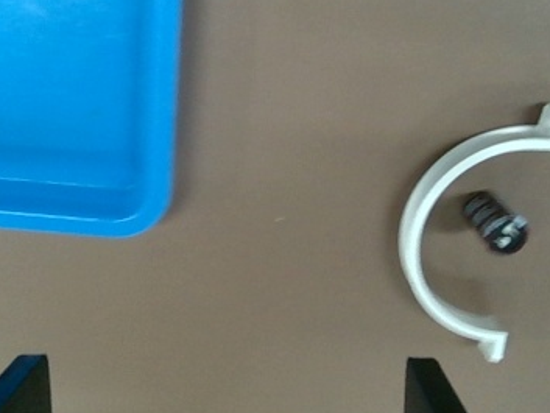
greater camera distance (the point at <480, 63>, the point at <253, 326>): the point at <253, 326>
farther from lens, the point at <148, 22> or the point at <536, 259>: the point at <536, 259>
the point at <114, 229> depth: 16 inches
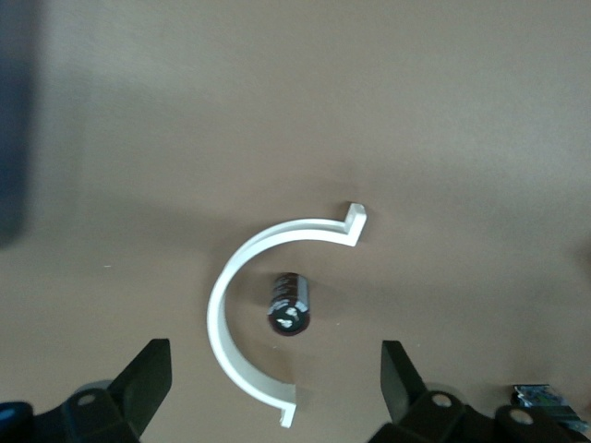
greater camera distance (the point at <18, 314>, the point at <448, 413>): the point at <18, 314>
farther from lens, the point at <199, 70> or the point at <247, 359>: the point at <247, 359>
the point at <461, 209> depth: 11 inches
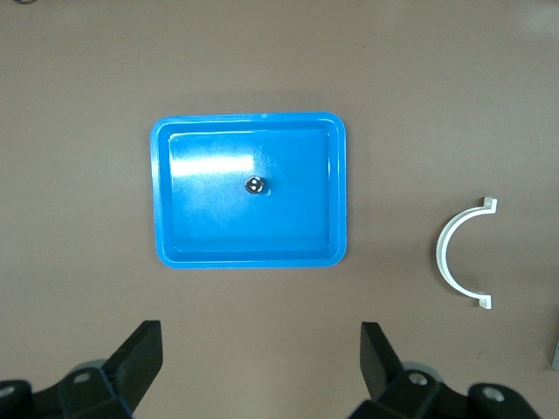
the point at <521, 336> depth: 25 inches
